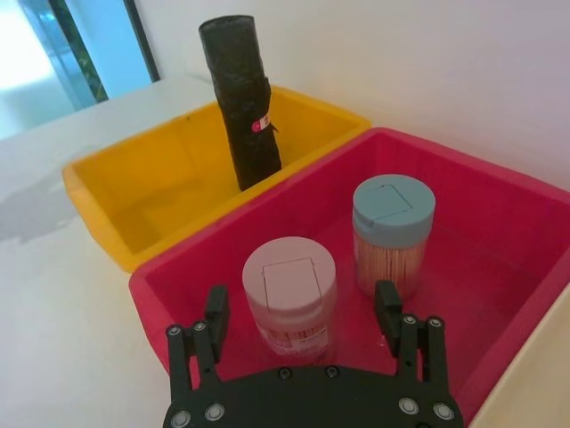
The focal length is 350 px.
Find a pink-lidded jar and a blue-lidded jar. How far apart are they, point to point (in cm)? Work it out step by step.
Pink-lidded jar: at (290, 293), depth ≈ 17.4 cm
Blue-lidded jar: at (393, 233), depth ≈ 20.5 cm
Offset in the image plane ≈ 6.7 cm
Depth offset = 20.5 - 17.4 = 3.1 cm
Distance = √(offset in the image plane² + depth offset²) = √(6.7² + 3.1²) = 7.4 cm
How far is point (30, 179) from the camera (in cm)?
45.6
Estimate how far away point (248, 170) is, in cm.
34.8
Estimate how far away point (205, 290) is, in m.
0.248
